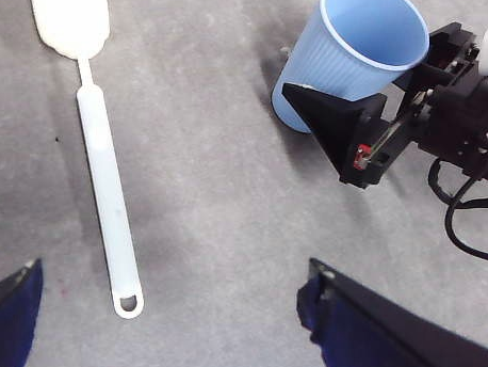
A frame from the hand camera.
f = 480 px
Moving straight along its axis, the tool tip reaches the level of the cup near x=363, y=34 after 28 centimeters.
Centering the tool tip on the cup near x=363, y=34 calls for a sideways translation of 15 centimeters to the right.
